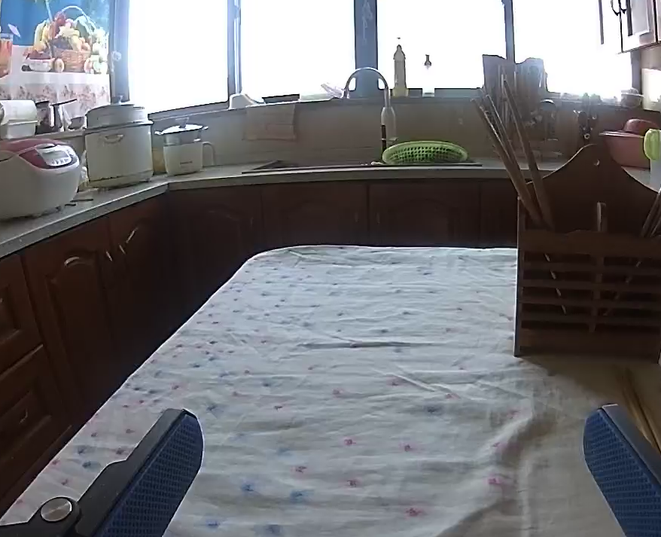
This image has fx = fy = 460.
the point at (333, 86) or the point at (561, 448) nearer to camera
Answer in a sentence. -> The closer one is the point at (561, 448).
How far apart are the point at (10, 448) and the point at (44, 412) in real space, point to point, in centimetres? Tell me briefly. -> Roughly 12.6 centimeters.
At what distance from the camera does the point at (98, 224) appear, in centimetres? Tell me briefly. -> Maybe 107.1 centimeters.
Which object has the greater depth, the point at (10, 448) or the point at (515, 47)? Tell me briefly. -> Looks like the point at (515, 47).
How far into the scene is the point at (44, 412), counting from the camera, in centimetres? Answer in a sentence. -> The depth is 87.3 centimeters.
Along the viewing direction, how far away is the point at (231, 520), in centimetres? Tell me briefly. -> Approximately 23.0 centimeters.
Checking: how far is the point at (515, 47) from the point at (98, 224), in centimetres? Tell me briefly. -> About 167.4 centimeters, straight-line.
